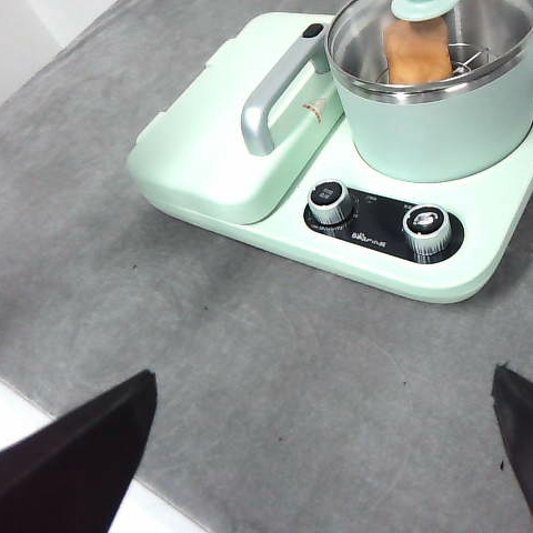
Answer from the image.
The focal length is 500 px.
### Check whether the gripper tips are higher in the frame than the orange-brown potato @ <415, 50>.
No.

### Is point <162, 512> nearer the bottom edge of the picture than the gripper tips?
Yes.

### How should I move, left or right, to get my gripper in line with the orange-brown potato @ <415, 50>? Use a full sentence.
The lateral correction needed for the orange-brown potato @ <415, 50> is to the right.

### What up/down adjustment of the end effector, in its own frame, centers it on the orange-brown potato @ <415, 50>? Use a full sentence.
In the gripper frame, the vertical correction needed to align with the orange-brown potato @ <415, 50> is 0.085 m up.

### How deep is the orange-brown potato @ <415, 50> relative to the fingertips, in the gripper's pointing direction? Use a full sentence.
The forward offset of the orange-brown potato @ <415, 50> from the gripper's fingertips along the gripper's pointing direction is 0.296 m.

